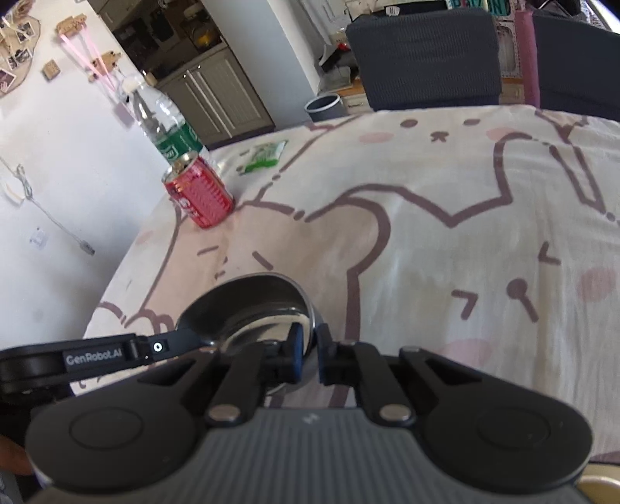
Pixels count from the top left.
How far off is point column 364, row 142 from whoever took this picture? Report lengths in cm. Roughly is fine. Just the number.
36

Quick check: how far is point column 530, row 137 from point column 420, row 103? Report lengths in cm. Roughly is fine. Just the number.
48

Tell me how far into the scene point column 530, row 137 sits, measured from the camera. Report lengths in cm. Roughly is fine. Just the number.
25

Depth of point column 420, row 103 from the viewer? Report lengths in cm. Roughly is fine. Just the number.
65

Tell me how far into the scene point column 129, row 50 sits, measured from the camera. Report lengths in cm. Roughly is fine. Just the number.
189

So how far away from us is point column 363, row 308 in this picture? Report lengths in cm. Roughly is fine. Just the number.
23

Say which is nearer to the lens: point column 417, row 89 or point column 476, row 197.
point column 476, row 197

